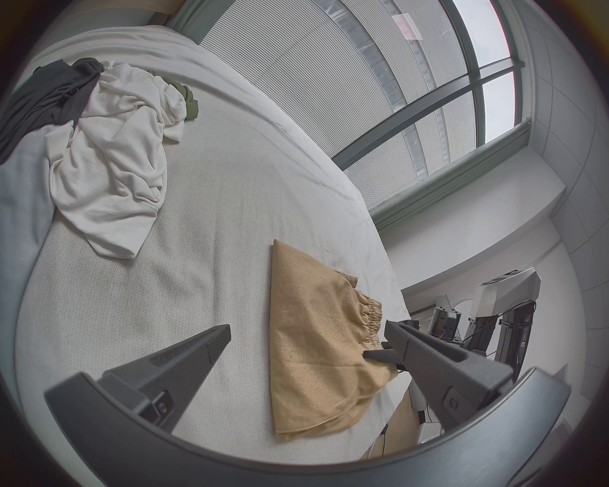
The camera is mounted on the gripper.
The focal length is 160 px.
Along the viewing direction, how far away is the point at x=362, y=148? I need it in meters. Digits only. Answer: 1.181
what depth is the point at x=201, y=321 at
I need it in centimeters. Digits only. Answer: 13.0
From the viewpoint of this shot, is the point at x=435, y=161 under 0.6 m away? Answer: nope
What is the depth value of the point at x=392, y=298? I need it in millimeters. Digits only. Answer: 668
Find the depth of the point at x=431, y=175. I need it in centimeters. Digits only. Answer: 137.2
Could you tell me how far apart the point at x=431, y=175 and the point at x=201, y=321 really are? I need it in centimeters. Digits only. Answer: 205.0
